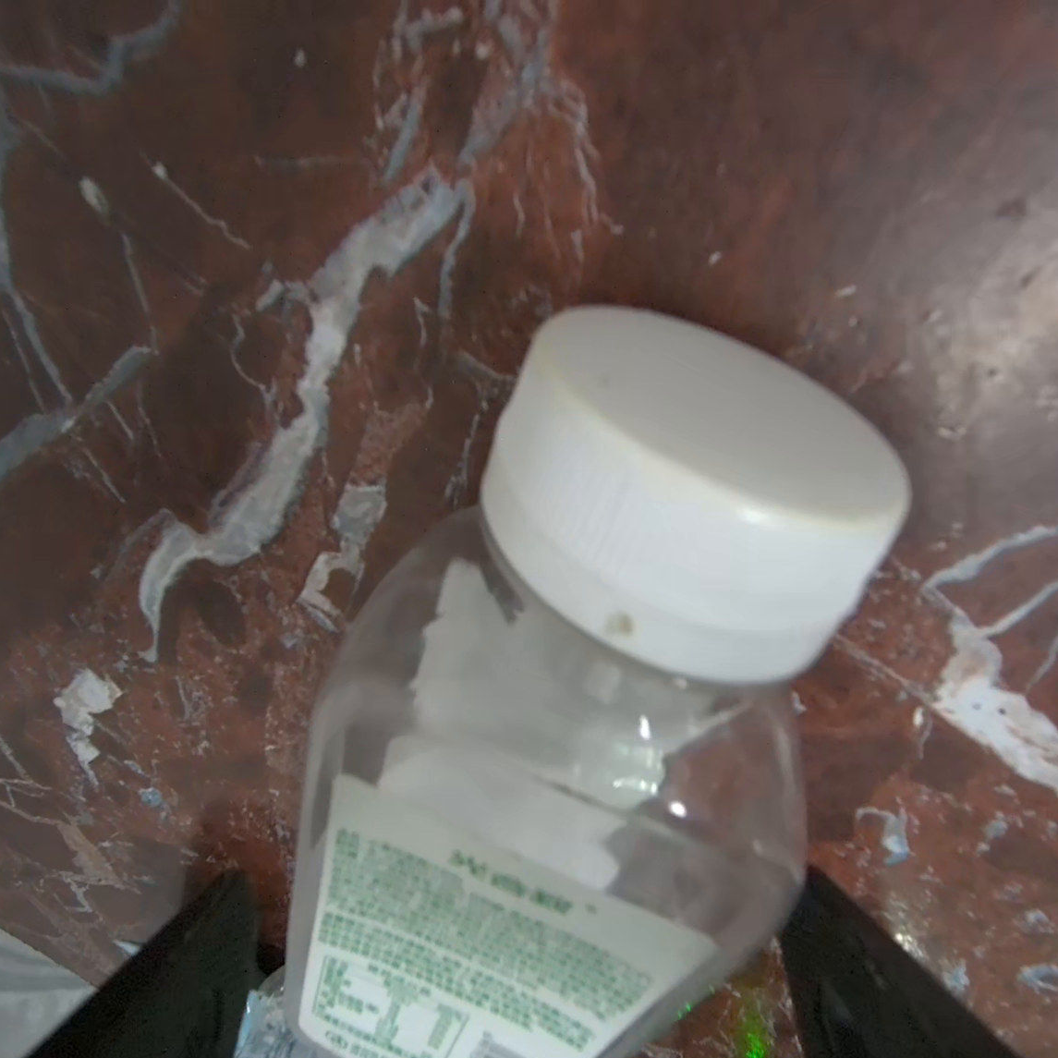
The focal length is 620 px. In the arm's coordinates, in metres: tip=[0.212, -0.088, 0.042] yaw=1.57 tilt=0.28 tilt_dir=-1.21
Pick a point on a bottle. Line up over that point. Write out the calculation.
Bottle: at (551, 841)
Spot straight below the gripper: (514, 912)
Offset right in the image ≈ 0.006 m
Offset up in the image ≈ 0.026 m
Image right, in the arm's axes = (cos(yaw), sin(yaw)) = (cos(1.57), sin(1.57)) = (0.001, 1.000)
Image up, in the arm's axes = (-sin(yaw), cos(yaw)) = (-1.000, 0.001)
Move = offset right × image right + offset up × image up = 0.006 × (0.001, 1.000) + 0.026 × (-1.000, 0.001) = (-0.026, 0.006) m
New position = tip + move = (0.212, -0.088) + (-0.026, 0.006) = (0.186, -0.082) m
Length of the move = √((-0.026)² + 0.006²) = 0.027 m
Already lined up (within 0.02 m)? 0.027 ≥ 0.02, so no
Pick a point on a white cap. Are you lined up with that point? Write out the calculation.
White cap: at (692, 494)
Spot straight below the gripper: (514, 912)
Offset right in the image ≈ 0.016 m
Offset up in the image ≈ 0.071 m
Image right, in the arm's axes = (cos(yaw), sin(yaw)) = (cos(1.57), sin(1.57)) = (0.001, 1.000)
Image up, in the arm's axes = (-sin(yaw), cos(yaw)) = (-1.000, 0.001)
Move = offset right × image right + offset up × image up = 0.016 × (0.001, 1.000) + 0.071 × (-1.000, 0.001) = (-0.071, 0.016) m
New position = tip + move = (0.212, -0.088) + (-0.071, 0.016) = (0.141, -0.072) m
Length of the move = √((-0.071)² + 0.016²) = 0.073 m
Lined up (within 0.02 m)? 0.073 ≥ 0.02, so no
